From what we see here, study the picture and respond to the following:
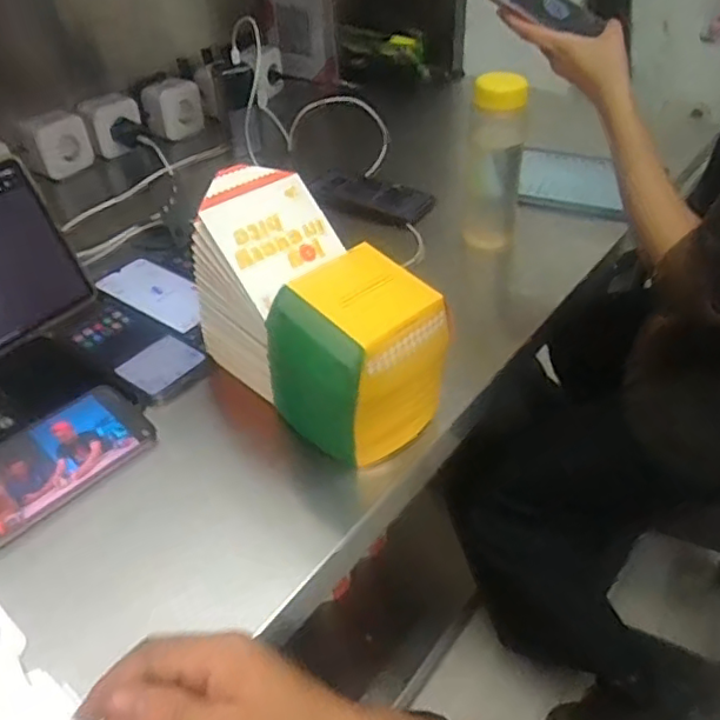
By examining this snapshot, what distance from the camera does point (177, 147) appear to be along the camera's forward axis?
3.531ft

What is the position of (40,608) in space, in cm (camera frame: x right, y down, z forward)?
(-22.3, 17.4, 46.8)

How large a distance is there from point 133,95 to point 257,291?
688 mm

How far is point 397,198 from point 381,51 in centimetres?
57.6

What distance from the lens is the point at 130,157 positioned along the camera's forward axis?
1.044 meters

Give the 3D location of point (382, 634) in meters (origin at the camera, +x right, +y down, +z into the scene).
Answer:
(0.037, 0.448, 1.094)

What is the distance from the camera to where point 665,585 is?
144.4 cm

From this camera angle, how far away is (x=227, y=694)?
33.8cm

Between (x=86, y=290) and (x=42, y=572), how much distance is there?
338 mm

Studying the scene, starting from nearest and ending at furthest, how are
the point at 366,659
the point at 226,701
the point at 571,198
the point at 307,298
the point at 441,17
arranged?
the point at 226,701, the point at 307,298, the point at 571,198, the point at 366,659, the point at 441,17

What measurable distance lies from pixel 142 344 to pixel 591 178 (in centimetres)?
61.4

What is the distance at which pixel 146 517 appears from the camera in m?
0.532

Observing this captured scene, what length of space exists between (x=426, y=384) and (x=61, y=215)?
2.351ft

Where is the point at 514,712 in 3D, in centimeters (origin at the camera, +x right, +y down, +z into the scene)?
(28.5, 65.0, 123.7)

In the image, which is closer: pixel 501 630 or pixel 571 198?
pixel 571 198

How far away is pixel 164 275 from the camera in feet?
2.504

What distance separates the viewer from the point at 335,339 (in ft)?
1.611

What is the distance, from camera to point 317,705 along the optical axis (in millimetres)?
347

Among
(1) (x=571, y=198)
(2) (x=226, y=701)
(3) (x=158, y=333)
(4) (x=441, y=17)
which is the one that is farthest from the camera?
(4) (x=441, y=17)

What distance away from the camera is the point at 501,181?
71.8 cm

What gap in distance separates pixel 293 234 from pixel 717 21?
1.741 metres

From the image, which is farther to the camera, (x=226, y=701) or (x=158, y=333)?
(x=158, y=333)

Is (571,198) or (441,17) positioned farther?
(441,17)
